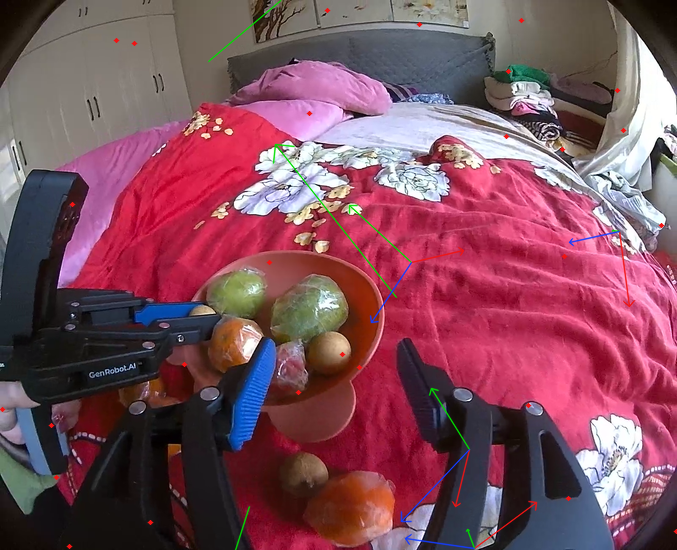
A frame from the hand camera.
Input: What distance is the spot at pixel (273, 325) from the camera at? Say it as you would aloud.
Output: Six inches.
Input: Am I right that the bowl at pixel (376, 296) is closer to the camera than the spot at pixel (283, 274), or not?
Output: Yes.
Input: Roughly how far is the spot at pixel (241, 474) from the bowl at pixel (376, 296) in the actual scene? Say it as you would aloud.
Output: Six inches.
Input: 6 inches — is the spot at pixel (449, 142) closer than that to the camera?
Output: No.
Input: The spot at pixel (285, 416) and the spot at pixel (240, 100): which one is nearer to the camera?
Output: The spot at pixel (285, 416).
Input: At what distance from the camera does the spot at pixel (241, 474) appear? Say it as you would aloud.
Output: Four inches.
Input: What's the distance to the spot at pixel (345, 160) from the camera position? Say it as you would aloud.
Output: Sixteen inches.
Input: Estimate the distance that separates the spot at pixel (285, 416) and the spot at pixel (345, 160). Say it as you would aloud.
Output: Sixteen inches.
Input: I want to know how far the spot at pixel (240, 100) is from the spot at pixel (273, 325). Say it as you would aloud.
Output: Thirty-eight inches.
